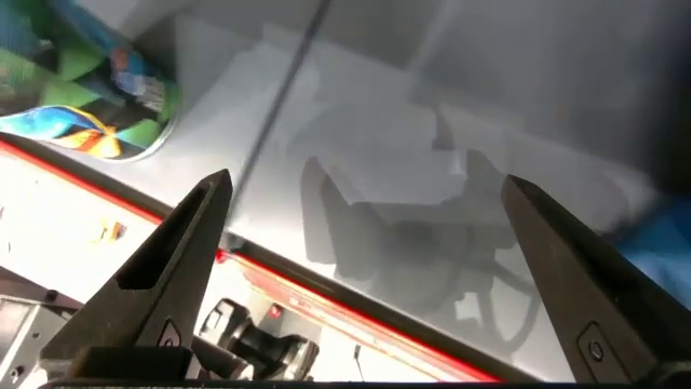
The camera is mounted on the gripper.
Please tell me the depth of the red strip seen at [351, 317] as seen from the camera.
189 millimeters
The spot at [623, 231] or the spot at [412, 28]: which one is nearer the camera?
The spot at [623, 231]
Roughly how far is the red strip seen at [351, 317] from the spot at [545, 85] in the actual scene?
166 millimeters
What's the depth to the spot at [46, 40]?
132 millimeters
